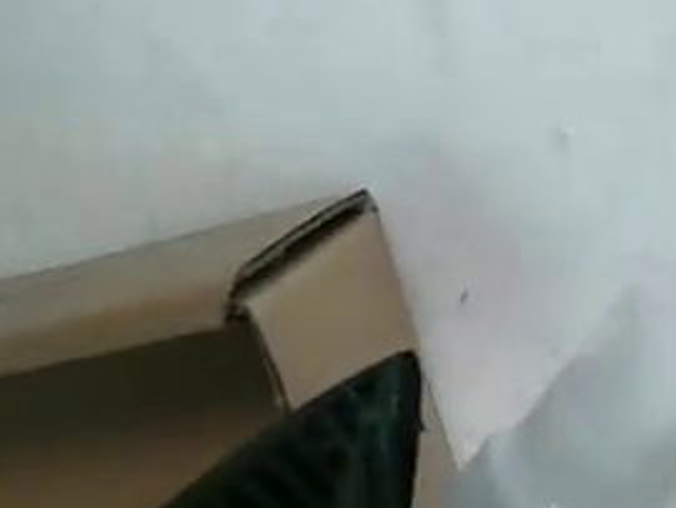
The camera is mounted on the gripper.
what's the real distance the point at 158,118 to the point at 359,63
39 millimeters
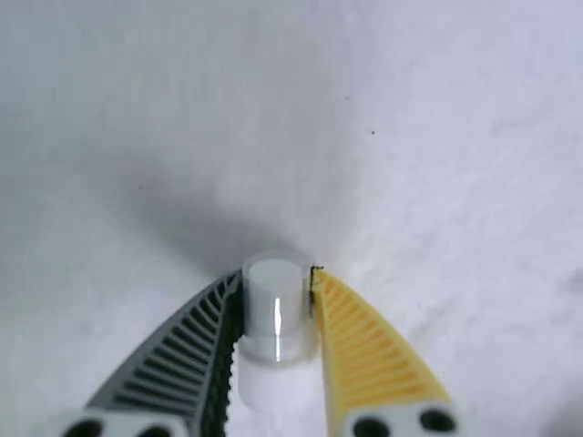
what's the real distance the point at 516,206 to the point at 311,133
69 millimeters
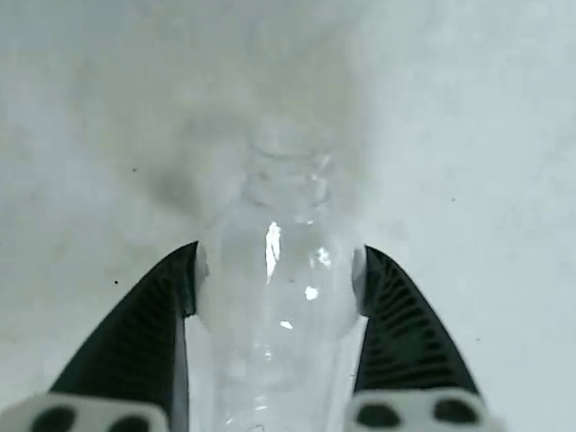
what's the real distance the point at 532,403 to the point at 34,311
187 millimeters
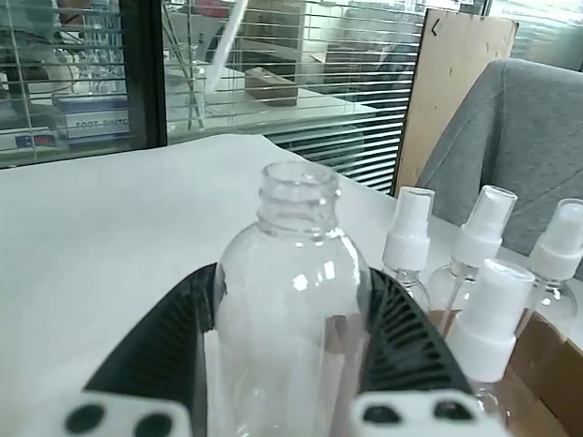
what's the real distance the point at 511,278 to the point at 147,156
600 millimeters
